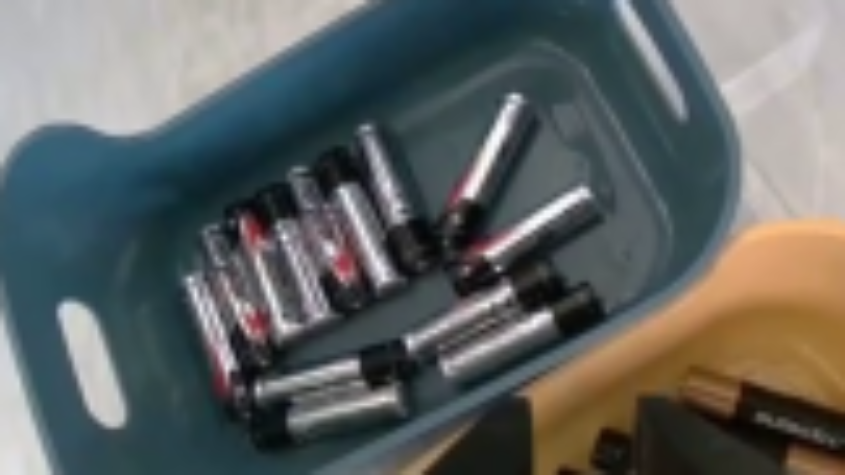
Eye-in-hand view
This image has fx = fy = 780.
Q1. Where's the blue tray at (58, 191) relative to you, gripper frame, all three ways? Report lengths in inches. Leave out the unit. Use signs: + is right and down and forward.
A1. -4.8, -0.6, 3.6

